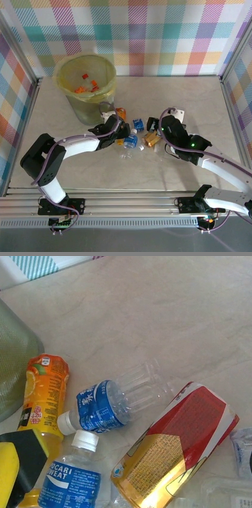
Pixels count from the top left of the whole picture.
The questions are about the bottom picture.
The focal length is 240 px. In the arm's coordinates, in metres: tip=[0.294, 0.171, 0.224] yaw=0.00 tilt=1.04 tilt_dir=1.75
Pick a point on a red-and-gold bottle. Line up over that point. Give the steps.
Red-and-gold bottle: at (181, 448)
Where the gripper would land: (187, 487)
Error right in the image ≈ 0.002 m
Error up in the image ≈ 0.033 m
Image right, in the arm's axes = (cos(yaw), sin(yaw)) = (cos(0.00), sin(0.00)) = (1.000, 0.000)
Image up, in the arm's axes = (-sin(yaw), cos(yaw)) = (0.000, 1.000)
Move = error right · image right + error up · image up = 0.002 · (1.000, 0.000) + 0.033 · (0.000, 1.000) = (0.002, 0.033) m
New position = tip + move = (0.294, 0.171) + (0.002, 0.033) = (0.296, 0.204) m
Length of the move = √(0.002² + 0.033²) = 0.033 m
Lined up already (within 0.02 m)? 0.033 ≥ 0.02, so no
